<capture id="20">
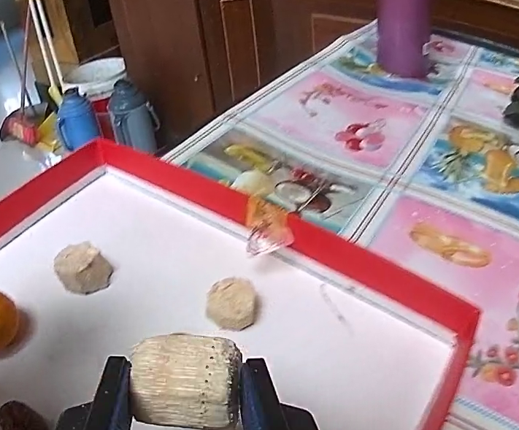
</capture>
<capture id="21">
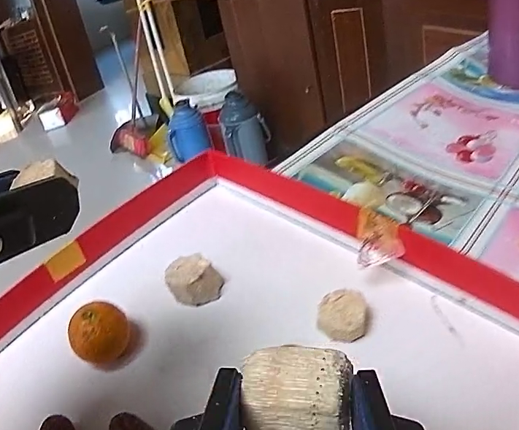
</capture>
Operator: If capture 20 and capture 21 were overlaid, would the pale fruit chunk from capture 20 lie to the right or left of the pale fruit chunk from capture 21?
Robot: Left
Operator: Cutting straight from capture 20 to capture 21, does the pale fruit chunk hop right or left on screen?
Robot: Right
